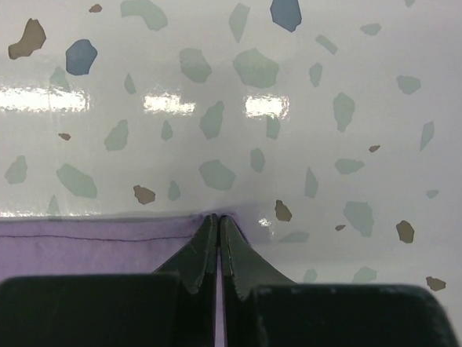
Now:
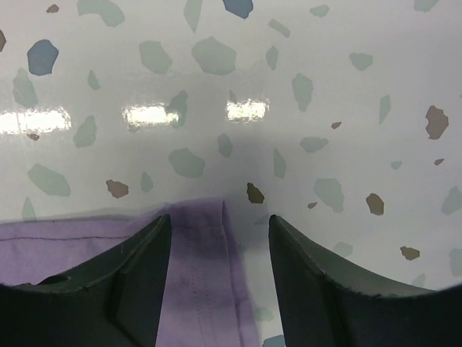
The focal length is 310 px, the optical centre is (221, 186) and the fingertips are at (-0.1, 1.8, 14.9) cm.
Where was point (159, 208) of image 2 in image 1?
[185, 217]
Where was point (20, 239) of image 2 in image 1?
[44, 236]
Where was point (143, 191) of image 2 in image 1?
[170, 199]
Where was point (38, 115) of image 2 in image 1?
[70, 114]
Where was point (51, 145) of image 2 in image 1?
[81, 146]
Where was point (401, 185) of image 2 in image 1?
[435, 215]
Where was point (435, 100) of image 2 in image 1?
out of view
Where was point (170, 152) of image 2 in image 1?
[201, 163]
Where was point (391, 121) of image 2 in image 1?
[433, 148]
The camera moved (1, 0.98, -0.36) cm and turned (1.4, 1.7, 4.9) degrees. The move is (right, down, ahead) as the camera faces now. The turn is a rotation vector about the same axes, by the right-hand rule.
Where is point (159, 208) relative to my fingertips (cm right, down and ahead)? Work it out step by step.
In image 1: (185, 217)
Lens distortion: small
Corrected for the turn = (185, 217) rotated by (-1.4, -1.7, -4.9) degrees = (179, 228)
Shift in x = 179 − 159 = 20 px
Pixels from centre = 179 − 221 = -42 px
Depth = (focal length × move right − pixels from centre × move ahead) / shift = (310 × 1 − (-42) × (-0.36)) / 20 = (310 − 15.12) / 20 = 294.88 / 20 = 14.7 cm
Right of the camera = (x − centre x) × depth / focal length = (159 − 221) × 14.7 / 310 = -2.9 cm
Down from the camera = (y − centre y) × depth / focal length = (208 − 186) × 14.7 / 310 = 1.0 cm
Offset = (right, down, depth) − fingertips = (-2.9, 1.0, 14.7) − (-0.1, 1.8, 14.9) = (-2.8, -0.8, -0.2) cm
Would the fingertips close on that exact spot? maybe
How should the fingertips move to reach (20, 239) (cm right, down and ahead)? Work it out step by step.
In image 1: (44, 236)
Lens distortion: small
Corrected for the turn = (44, 236) rotated by (-1.4, -1.7, -4.9) degrees = (36, 260)
Shift in y = 260 − 239 = 21 px
Pixels from centre = 260 − 186 = 74 px
Depth = (focal length × move down − pixels from centre × move ahead) / shift = (310 × 0.98 − 74 × (-0.36)) / 21 = (303.8 − (-26.64)) / 21 = 330.44 / 21 = 15.7 cm
Right of the camera ≈ -10.3 cm
Down from the camera ≈ 2.7 cm
Offset = (right, down, depth) − fingertips = (-10.3, 2.7, 15.7) − (-0.1, 1.8, 14.9) = (-10.2, 0.9, 0.8) cm
Would the fingertips close on that exact spot? no
